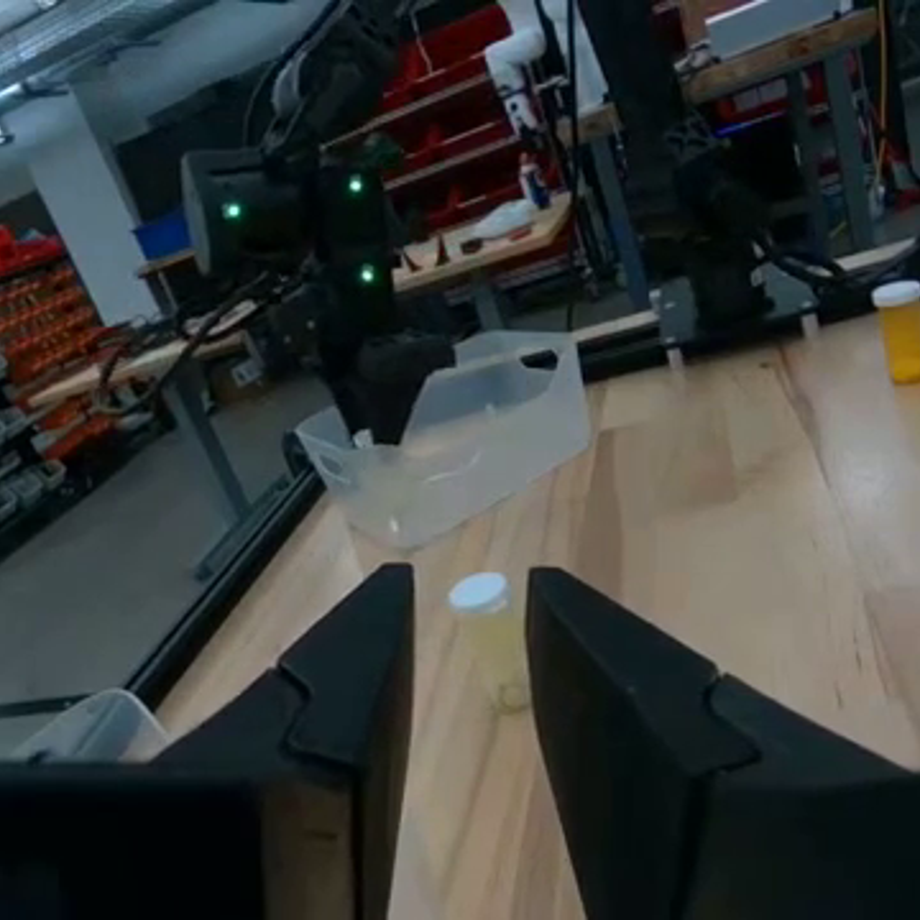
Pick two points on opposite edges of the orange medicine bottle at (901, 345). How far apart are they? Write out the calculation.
Actual size ≈ 6.4 cm
Edge pixels: (896, 282), (905, 383)
Size in the image = √((905 - 896)² + (383 - 282)²) = 101 px
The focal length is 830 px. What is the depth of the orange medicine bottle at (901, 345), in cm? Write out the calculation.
Distance = focal length × actual size / size in the image = 830 × 6.4 / 101 = 52.6 cm
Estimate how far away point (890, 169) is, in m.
3.422
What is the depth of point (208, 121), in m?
5.101
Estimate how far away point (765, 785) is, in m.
0.055
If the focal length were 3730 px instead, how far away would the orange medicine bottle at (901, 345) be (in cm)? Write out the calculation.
Distance = focal length × actual size / size in the image = 3730 × 6.4 / 101 = 236.4 cm
